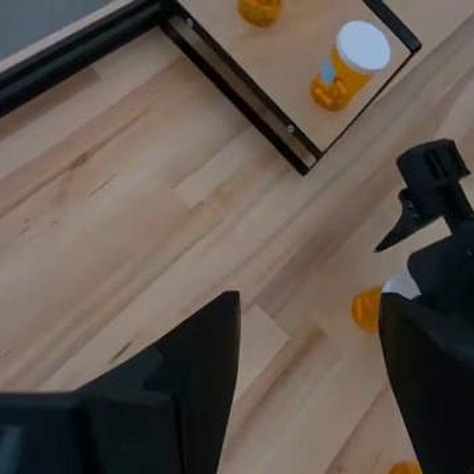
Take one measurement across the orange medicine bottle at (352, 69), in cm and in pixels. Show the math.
True size ~ 3.8 cm
Opposite edges: (332, 49), (366, 83)
Size in pixels = sqrt((366 - 332)**2 + (83 - 49)**2) = 48 px
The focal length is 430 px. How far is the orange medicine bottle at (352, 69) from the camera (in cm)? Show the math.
Depth = focal length * true size / size in pixels = 430 * 3.8 / 48 = 34.0 cm
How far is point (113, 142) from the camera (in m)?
0.36
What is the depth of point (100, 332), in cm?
31.9
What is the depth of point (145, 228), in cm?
35.0
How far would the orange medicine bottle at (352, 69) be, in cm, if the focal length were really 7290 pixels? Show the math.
Depth = focal length * true size / size in pixels = 7290 * 3.8 / 48 = 577.1 cm
